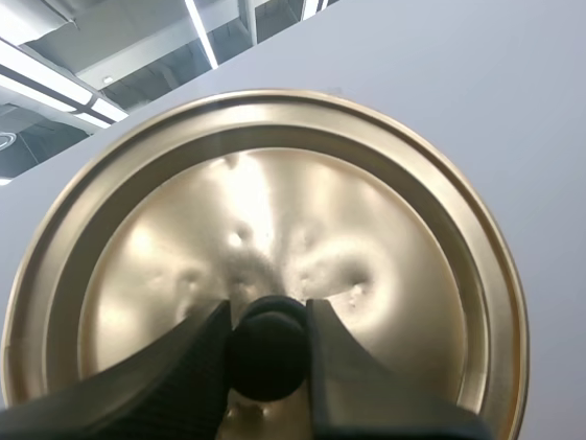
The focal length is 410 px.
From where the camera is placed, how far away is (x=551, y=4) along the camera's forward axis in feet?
1.379

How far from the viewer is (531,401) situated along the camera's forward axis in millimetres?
383

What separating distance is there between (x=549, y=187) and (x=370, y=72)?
0.213 meters

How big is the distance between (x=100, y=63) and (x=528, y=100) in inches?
68.64

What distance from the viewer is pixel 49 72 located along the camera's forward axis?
1.156m

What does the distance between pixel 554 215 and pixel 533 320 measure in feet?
0.339

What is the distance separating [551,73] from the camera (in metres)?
0.407

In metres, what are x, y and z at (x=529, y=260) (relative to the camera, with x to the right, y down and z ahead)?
(0.226, 0.039, 0.379)

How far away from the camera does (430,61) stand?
416mm

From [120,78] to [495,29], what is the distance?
1.687 m

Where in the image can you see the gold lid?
(390,232)

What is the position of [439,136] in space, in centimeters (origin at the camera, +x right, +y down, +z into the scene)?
(14.7, -8.4, 40.3)

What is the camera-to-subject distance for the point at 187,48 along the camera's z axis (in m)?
1.753

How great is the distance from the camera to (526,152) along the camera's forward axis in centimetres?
39.4

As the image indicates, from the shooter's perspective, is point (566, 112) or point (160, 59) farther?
point (160, 59)

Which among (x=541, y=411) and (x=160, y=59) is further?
(x=160, y=59)

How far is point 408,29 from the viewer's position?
16.65 inches
